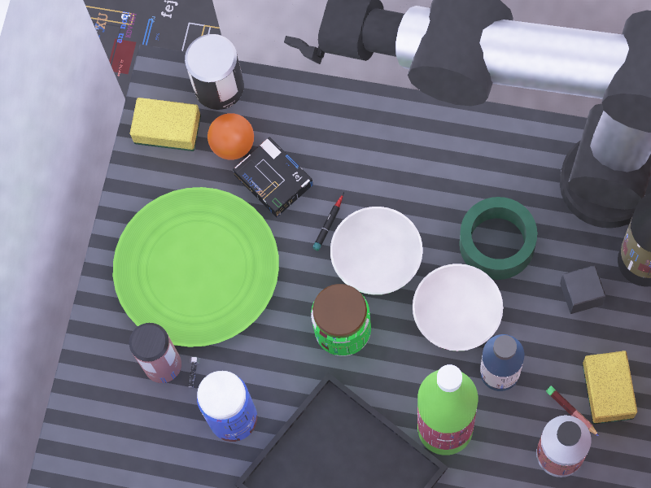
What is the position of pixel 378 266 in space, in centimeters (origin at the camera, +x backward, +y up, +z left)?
(-234.7, -3.2, -7.5)

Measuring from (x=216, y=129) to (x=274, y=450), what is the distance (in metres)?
0.461

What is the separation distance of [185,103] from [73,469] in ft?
1.789

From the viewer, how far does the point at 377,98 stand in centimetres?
243.0

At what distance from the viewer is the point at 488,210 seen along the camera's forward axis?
2.324 metres

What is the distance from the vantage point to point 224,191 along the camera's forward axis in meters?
2.381

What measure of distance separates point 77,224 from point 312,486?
607mm

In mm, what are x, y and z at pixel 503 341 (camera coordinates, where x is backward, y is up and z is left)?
(-2164, -127, -231)

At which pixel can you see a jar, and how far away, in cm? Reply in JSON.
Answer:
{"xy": [341, 320], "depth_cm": 222.1}

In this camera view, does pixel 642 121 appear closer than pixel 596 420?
Yes

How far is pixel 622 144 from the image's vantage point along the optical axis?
2120 mm

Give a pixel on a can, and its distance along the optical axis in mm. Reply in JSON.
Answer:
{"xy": [214, 71], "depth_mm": 2336}

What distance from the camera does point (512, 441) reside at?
2265 millimetres

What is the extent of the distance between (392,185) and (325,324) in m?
0.272

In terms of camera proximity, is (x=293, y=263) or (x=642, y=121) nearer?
(x=642, y=121)

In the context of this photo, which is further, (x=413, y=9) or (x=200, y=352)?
(x=200, y=352)

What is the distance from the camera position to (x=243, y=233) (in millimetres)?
2367

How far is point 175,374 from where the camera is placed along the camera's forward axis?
7.547ft

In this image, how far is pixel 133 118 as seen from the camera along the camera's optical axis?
240.0 centimetres
